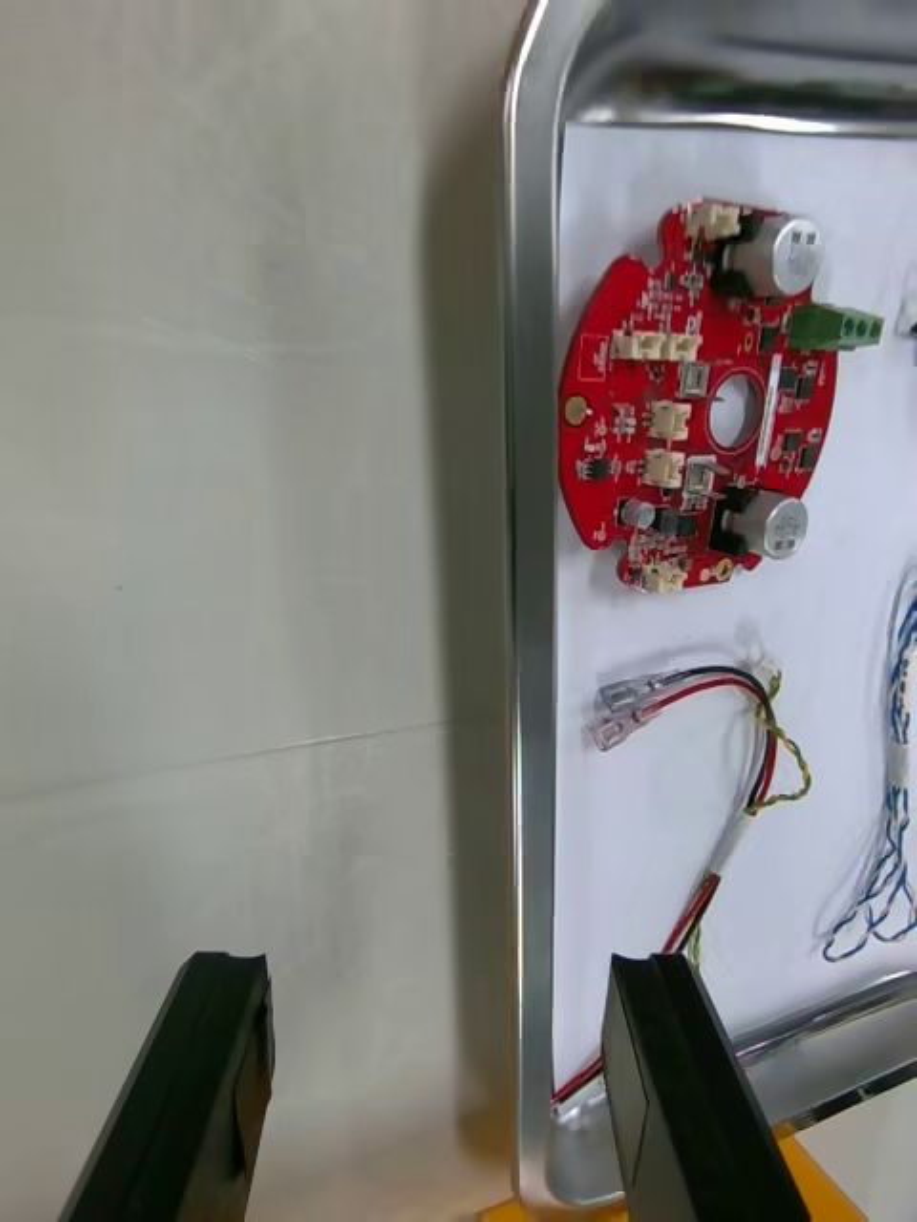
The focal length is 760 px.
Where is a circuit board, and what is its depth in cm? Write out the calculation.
Position in the image: (639, 388)
Endpoints: (698, 203), (698, 585)
Size in the image = 585 - 203 = 382 px
True size ≈ 8.9 cm
Distance = focal length · true size / size in the image = 760 · 8.9 / 382 = 17.7 cm
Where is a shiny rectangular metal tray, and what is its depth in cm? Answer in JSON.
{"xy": [803, 69], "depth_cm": 16.8}
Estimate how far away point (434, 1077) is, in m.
0.243
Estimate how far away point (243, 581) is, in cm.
16.7
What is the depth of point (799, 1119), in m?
0.264
